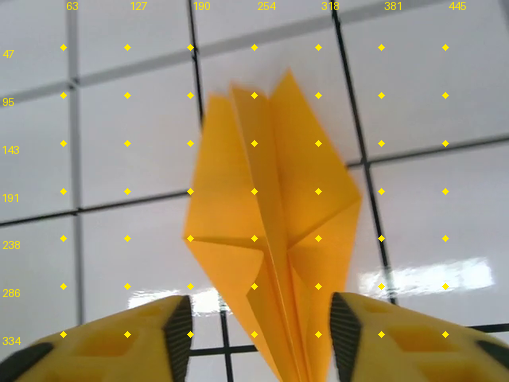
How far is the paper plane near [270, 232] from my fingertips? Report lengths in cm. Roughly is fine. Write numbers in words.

Nine centimetres.

